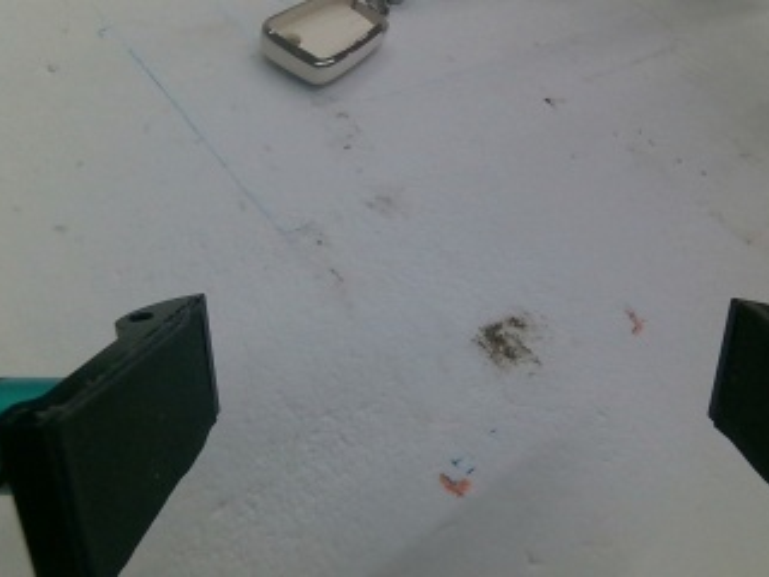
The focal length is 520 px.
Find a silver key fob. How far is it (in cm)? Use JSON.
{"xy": [320, 37], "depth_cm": 25.3}
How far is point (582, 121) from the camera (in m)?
0.28
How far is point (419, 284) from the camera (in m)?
0.19
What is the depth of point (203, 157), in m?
0.21
